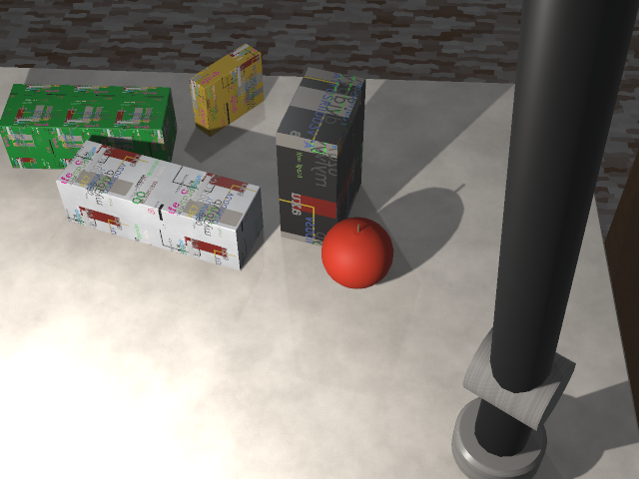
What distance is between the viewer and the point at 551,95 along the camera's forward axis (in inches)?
16.70

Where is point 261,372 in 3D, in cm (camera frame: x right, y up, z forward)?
(-5.8, -13.2, 92.5)

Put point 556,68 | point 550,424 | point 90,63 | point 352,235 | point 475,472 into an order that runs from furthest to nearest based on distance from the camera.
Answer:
point 90,63
point 352,235
point 550,424
point 475,472
point 556,68

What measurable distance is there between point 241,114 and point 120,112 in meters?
0.160

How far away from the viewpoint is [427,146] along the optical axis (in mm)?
1128

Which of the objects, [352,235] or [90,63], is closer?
[352,235]

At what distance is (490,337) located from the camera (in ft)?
2.478

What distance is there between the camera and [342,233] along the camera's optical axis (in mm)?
952

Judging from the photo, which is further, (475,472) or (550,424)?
(550,424)

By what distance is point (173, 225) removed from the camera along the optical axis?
98.5cm

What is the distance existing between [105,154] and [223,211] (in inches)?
6.24

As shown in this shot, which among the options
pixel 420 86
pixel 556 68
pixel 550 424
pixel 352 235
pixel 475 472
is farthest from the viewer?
pixel 420 86

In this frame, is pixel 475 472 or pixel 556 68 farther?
pixel 475 472

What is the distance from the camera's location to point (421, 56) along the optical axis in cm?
238.3

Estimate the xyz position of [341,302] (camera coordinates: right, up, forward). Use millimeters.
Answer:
(24, -66, 979)

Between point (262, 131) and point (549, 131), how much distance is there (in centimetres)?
72.6

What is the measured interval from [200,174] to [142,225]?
0.083 m

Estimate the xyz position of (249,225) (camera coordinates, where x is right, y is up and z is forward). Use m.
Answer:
(-0.075, 0.015, 0.992)

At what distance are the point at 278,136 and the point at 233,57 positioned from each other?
0.237m

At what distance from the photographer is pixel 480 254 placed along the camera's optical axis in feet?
3.347

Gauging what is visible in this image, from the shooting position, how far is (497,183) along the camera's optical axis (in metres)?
1.089

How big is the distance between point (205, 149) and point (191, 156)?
20 millimetres

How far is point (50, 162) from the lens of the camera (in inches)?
43.08
